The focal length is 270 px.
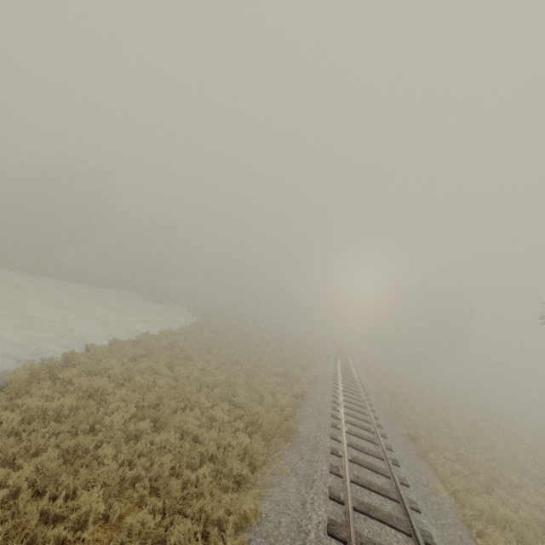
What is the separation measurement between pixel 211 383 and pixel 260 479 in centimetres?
676

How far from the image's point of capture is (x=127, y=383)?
10.2 meters

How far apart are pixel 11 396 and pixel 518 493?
18.1 metres

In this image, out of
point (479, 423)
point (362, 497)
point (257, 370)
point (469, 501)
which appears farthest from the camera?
point (479, 423)

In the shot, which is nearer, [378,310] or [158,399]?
[158,399]

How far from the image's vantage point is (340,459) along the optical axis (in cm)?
897

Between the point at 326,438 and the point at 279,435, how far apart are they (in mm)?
1756

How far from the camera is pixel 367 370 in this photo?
114ft

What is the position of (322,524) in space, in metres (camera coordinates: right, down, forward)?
(1.08, 5.45, 5.88)

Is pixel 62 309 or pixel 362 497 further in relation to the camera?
pixel 62 309

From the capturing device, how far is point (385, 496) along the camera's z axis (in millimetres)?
7602

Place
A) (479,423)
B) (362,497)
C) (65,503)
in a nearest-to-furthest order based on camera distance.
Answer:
(65,503) < (362,497) < (479,423)

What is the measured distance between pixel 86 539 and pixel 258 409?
25.4 feet

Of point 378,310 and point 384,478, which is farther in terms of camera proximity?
point 378,310

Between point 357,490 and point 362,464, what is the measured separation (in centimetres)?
160

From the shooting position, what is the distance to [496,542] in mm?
7453

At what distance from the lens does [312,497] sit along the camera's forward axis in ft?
22.2

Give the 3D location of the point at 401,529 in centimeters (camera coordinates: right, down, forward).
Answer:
(304, 605, 642)
